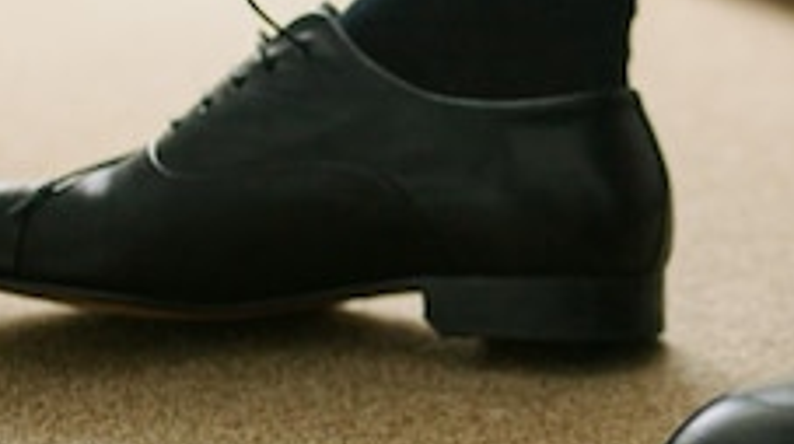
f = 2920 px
length the shoe heel seen at [547, 309] please
No need to be exact.
about 0.08 m
How far back from the lens is the shoe heel seen at [547, 309]? No need to be exact.
about 1.04 m
Need depth of the shoe sole seen at [438, 291] from the camera. No need to be exact.
about 1.04 m
Find the depth of the black leather shoe seen at [327, 208]. No need to be exact.
about 1.03 m
Estimate, in the real 3D scene, the distance from the shoe heel seen at [547, 309] to the shoe sole seen at [438, 291]. No need to be exact.
about 0.04 m
